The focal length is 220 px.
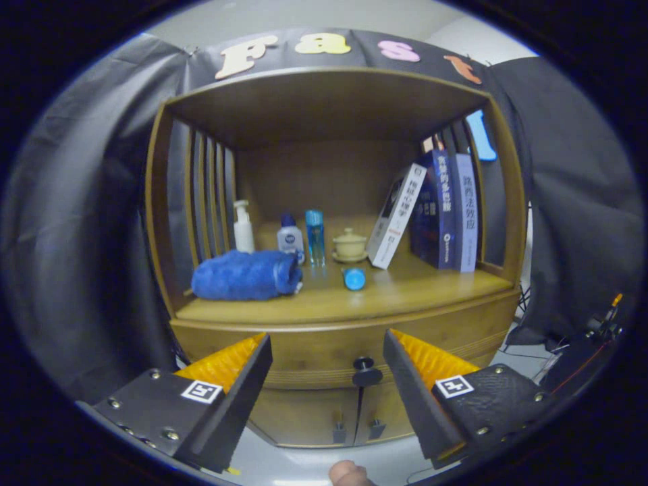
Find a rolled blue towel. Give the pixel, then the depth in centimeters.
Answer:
[246,275], 31.8 centimeters

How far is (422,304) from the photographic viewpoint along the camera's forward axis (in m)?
0.26

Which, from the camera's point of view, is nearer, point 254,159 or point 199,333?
point 199,333

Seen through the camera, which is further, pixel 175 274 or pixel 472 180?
pixel 472 180

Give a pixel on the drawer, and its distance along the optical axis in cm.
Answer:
(322, 362), 25.4 cm

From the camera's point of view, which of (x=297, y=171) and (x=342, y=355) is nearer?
(x=342, y=355)

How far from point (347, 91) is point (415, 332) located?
42.9 cm

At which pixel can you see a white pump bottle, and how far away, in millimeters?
[242, 227], 497 millimeters

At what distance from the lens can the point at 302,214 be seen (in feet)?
1.97

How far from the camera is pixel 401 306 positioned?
0.27m

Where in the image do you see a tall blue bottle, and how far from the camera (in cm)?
[315, 236], 52.1 cm

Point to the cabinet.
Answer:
[229, 341]

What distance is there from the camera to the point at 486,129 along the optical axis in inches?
23.84

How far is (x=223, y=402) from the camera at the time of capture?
0.06m

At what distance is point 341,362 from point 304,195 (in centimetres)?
48.1

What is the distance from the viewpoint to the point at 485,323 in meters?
0.24

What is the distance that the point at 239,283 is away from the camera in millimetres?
316

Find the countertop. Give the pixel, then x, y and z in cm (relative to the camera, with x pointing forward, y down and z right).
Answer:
[417,292], at (30.5, 8.5, 14.1)

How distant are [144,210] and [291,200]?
515 millimetres

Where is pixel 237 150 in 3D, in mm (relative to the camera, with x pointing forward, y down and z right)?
(534, -300, -242)

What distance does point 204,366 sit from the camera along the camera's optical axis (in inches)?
3.40

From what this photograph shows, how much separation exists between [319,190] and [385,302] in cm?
41.1

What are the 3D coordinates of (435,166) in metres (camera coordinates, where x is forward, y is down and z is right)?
(0.370, -0.175, 0.216)
